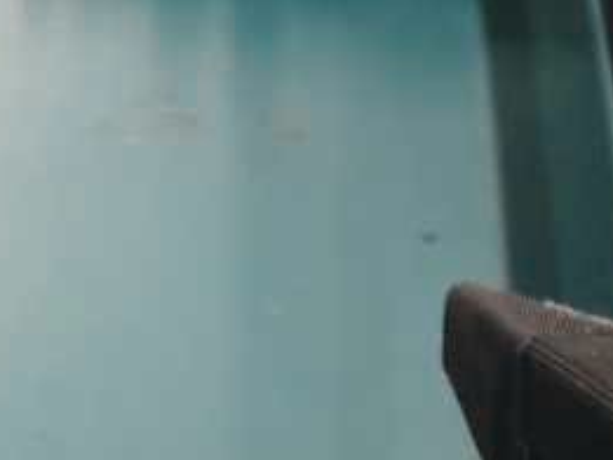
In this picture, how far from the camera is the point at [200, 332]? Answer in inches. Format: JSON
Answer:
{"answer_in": 13.4}
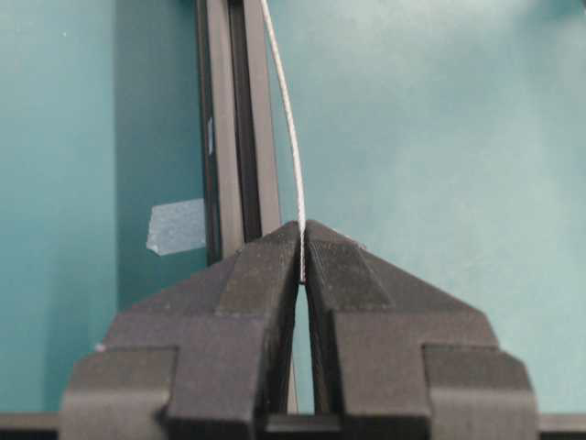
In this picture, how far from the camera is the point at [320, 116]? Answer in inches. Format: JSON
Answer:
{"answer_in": 9.3}
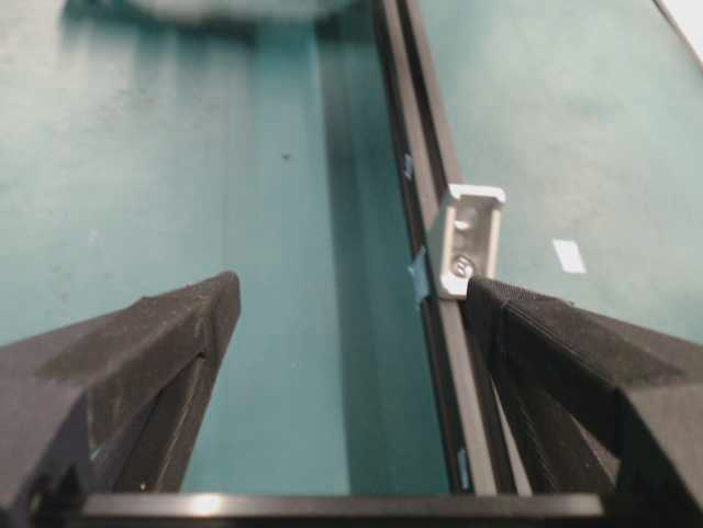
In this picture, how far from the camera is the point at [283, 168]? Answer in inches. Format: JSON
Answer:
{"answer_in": 12.4}
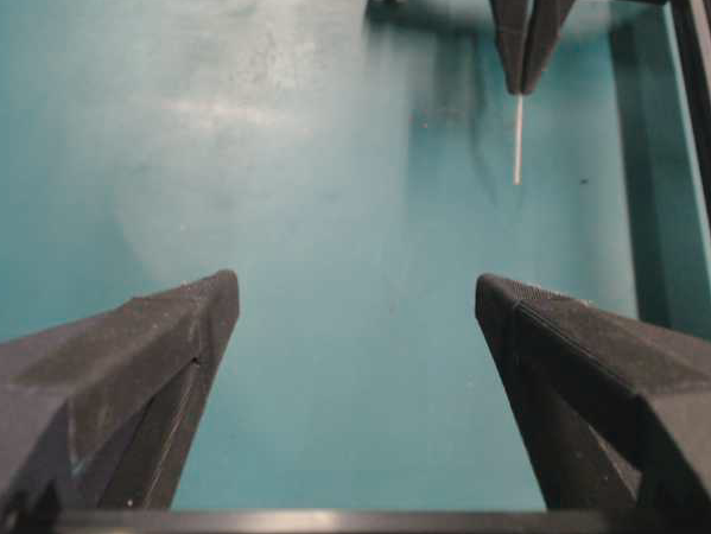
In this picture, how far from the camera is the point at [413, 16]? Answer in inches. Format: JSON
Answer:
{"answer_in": 16.2}
